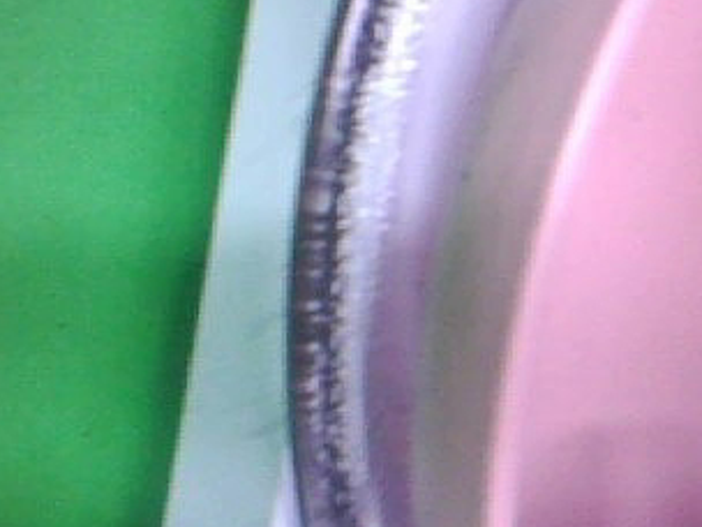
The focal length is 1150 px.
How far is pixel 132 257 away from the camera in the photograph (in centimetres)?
16.9

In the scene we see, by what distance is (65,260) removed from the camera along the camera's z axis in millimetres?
164

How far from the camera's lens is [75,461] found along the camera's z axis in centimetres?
16.9

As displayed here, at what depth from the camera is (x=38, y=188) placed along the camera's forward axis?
0.526 ft

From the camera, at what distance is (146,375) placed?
173 mm

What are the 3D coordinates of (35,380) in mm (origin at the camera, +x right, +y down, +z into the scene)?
(-44, 16, 164)

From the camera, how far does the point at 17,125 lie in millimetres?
158

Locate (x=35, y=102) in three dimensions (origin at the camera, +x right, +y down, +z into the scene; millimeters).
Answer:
(-43, -22, 159)

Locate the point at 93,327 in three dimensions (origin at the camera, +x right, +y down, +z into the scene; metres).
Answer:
(-0.037, 0.009, 0.168)

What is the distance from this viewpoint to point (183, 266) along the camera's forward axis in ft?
0.570

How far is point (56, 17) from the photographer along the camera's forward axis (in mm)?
158

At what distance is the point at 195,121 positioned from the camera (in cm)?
17.2

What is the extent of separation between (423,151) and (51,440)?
0.248ft
